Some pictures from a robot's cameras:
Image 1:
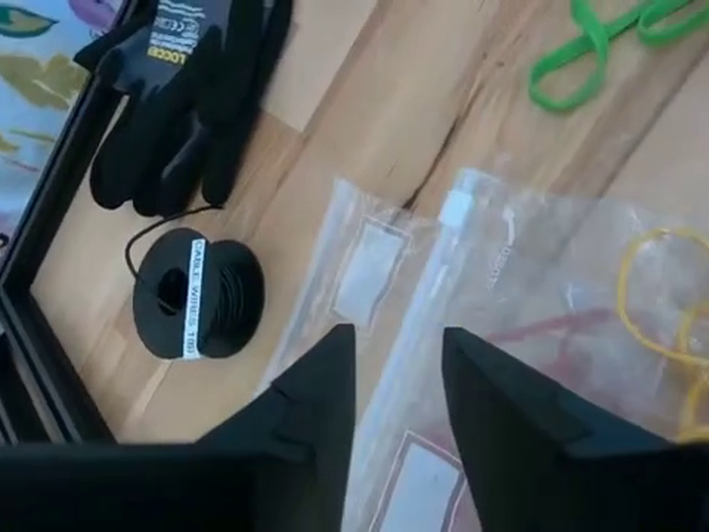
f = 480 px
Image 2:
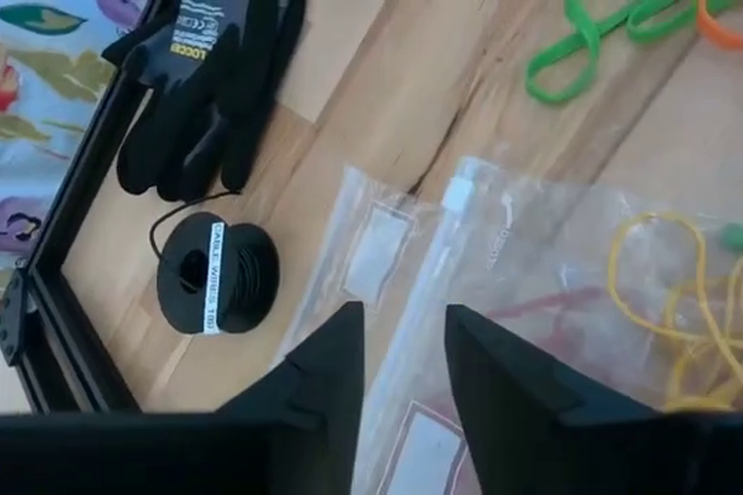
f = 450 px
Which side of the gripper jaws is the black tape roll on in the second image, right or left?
left
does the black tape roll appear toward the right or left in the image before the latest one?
left
